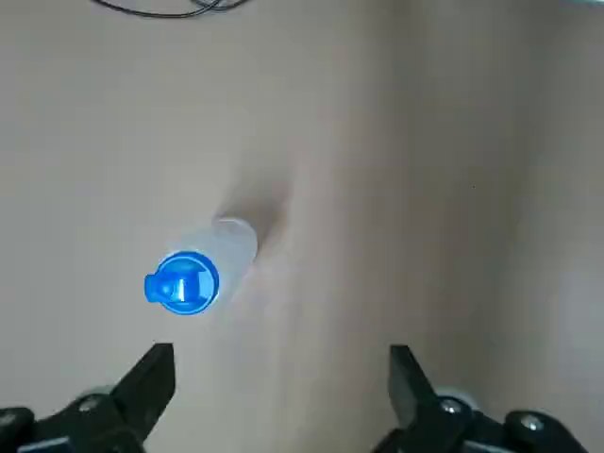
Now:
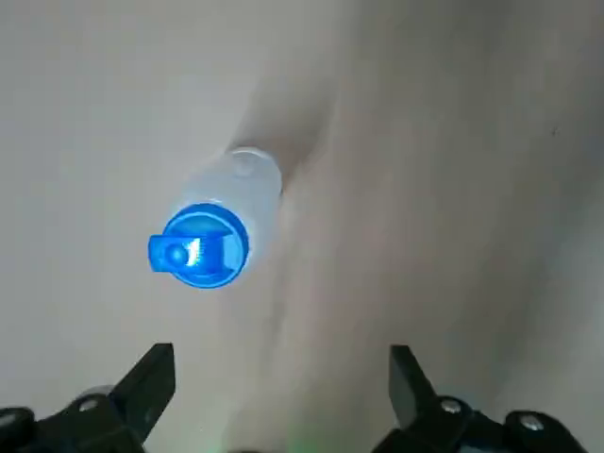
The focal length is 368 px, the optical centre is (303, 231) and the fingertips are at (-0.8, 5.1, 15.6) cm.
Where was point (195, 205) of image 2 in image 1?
[181, 252]
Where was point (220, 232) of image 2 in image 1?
[196, 270]
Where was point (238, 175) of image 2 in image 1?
[216, 234]
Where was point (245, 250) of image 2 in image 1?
[216, 283]
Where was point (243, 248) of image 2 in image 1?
[214, 282]
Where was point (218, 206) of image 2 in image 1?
[197, 253]
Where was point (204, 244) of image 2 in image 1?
[185, 280]
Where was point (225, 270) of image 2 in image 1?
[200, 299]
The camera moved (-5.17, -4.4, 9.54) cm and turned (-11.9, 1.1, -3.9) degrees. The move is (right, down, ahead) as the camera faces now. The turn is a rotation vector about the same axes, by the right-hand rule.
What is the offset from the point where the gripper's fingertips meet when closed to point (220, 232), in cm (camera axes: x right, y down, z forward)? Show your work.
Same point in image 1: (196, 270)
Lens distortion: small
Without the rotation = (196, 270) rotated by (11.9, -1.1, 3.9) degrees = (188, 186)
Shift in y = 186 − 232 = -46 px
Pixels from centre = 186 − 231 = -45 px
Depth = (focal length × move down − pixels from centre × move ahead) / shift = (368 × (-4.4) − (-45) × 9.54) / (-46) = (-1619.2 − (-429.3)) / (-46) = -1189.9 / (-46) = 25.9 cm
Right of the camera = (x − centre x) × depth / focal length = (220 − 303) × 25.9 / 368 = -5.8 cm
Down from the camera = (y − centre y) × depth / focal length = (232 − 231) × 25.9 / 368 = 0.1 cm
From the fingertips = (right, down, depth) − fingertips = (-5.8, 0.1, 25.9) − (-0.8, 5.1, 15.6) = (-5.0, -5.0, 10.3) cm
Between the fingers? no
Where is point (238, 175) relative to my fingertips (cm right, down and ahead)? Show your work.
Same point in image 1: (216, 234)
Lens distortion: small
Without the rotation = (216, 234) rotated by (11.9, -1.1, 3.9) degrees = (209, 150)
Shift in x = 209 − 238 = -29 px
Pixels from centre = 209 − 303 = -94 px
Depth = (focal length × move right − pixels from centre × move ahead) / shift = (368 × (-5.17) − (-94) × 9.54) / (-29) = (-1902.56 − (-896.76)) / (-29) = -1005.8 / (-29) = 34.7 cm
Right of the camera = (x − centre x) × depth / focal length = (238 − 303) × 34.7 / 368 = -6.1 cm
Down from the camera = (y − centre y) × depth / focal length = (175 − 231) × 34.7 / 368 = -5.3 cm
From the fingertips = (right, down, depth) − fingertips = (-6.1, -5.3, 34.7) − (-0.8, 5.1, 15.6) = (-5.3, -10.4, 19.1) cm
Between the fingers? no
